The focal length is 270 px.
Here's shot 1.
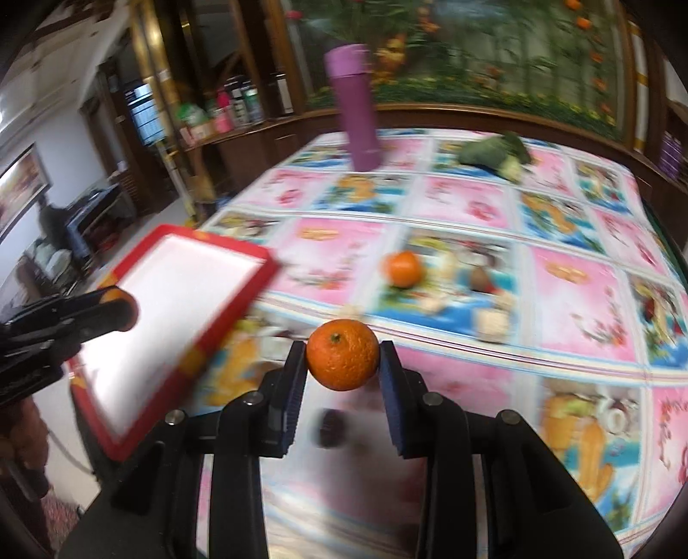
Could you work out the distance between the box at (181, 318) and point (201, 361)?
Approx. 7.2 cm.

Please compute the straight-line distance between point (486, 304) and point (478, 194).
Approx. 20.1 cm.

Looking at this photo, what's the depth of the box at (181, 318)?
Approx. 24.6 cm.

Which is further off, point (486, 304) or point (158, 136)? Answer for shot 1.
Point (158, 136).

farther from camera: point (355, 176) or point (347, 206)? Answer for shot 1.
Point (355, 176).

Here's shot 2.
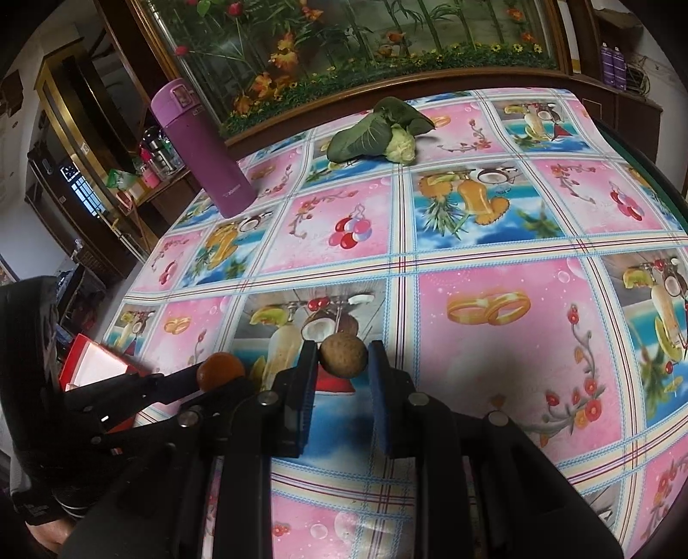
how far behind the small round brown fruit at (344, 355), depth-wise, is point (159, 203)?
Approx. 123.7 cm.

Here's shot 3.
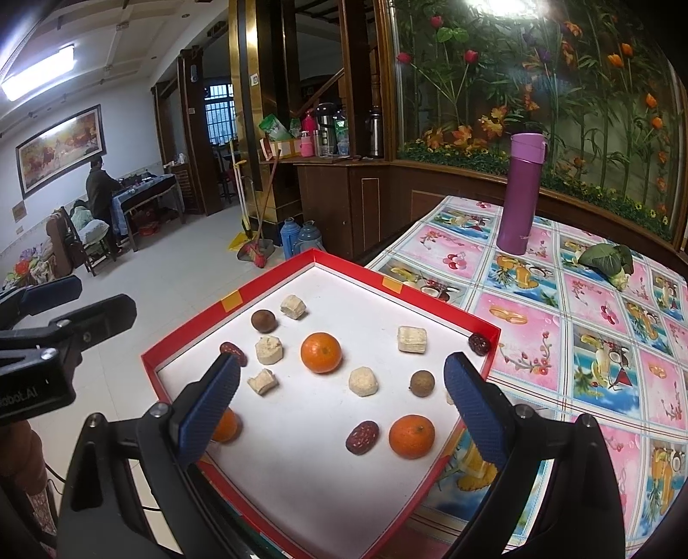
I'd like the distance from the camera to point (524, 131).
Approx. 89.2 cm.

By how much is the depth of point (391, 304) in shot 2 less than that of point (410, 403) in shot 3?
3.2 cm.

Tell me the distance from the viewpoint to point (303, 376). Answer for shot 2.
Approx. 9.0 cm.

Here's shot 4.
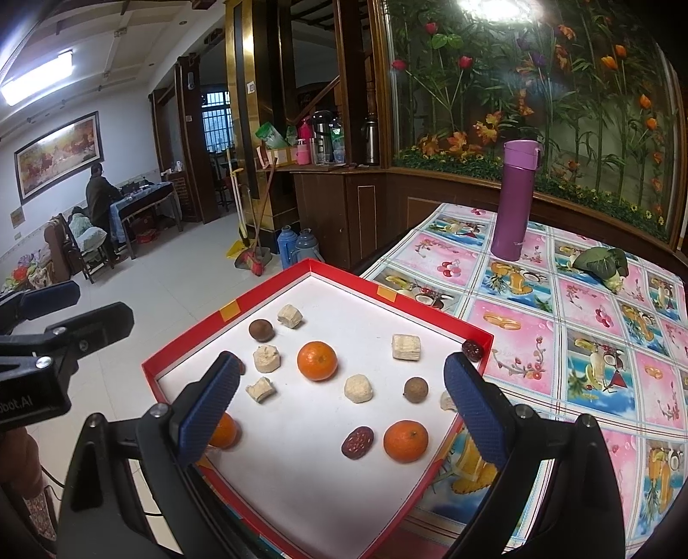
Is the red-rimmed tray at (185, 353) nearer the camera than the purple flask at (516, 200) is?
Yes.

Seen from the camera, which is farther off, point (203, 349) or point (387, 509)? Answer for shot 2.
Point (203, 349).

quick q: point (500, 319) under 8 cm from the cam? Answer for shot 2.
No.

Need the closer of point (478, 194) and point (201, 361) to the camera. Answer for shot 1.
Point (201, 361).

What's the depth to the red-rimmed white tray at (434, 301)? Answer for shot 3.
Approx. 27.5 cm.

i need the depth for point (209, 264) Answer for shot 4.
Approx. 222.6 cm.

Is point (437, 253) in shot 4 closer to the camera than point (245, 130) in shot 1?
Yes.

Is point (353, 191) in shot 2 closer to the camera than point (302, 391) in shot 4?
No.

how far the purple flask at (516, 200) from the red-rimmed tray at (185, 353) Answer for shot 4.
Approx. 53.3 cm.

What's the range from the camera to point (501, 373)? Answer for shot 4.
Approx. 23.0 cm.

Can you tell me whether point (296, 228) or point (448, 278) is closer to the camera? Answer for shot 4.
Point (448, 278).

